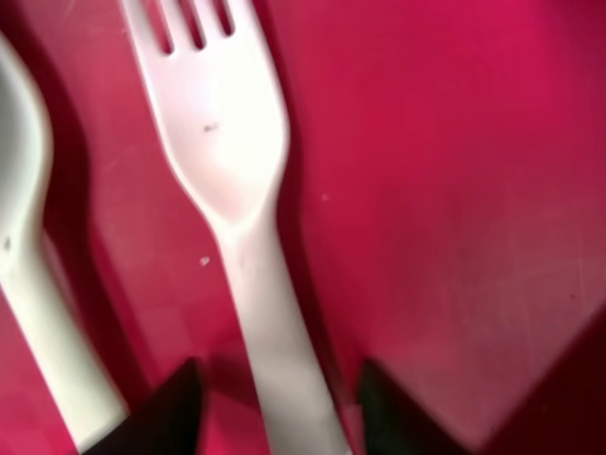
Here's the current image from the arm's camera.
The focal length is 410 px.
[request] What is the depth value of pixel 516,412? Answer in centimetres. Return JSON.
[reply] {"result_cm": 9.9}
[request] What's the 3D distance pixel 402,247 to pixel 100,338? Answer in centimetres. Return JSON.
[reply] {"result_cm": 7.5}
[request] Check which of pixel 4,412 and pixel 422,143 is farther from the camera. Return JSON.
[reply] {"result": "pixel 4,412"}
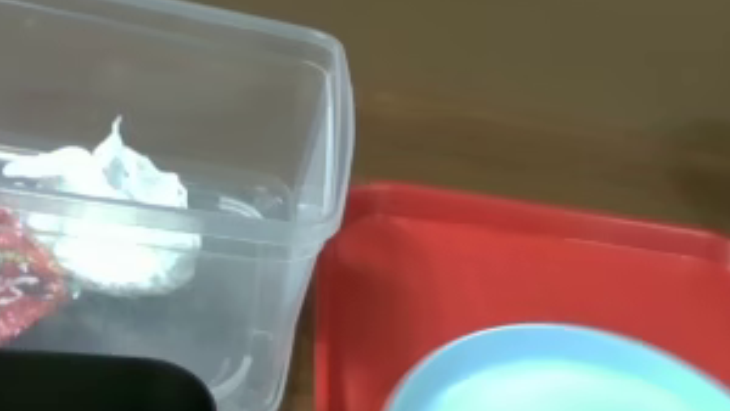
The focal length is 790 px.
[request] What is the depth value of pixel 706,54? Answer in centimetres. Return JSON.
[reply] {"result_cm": 62.1}
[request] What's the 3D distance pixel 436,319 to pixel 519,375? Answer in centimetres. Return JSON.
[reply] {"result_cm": 5.1}
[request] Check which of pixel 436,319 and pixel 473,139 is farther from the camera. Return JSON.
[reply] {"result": "pixel 473,139"}
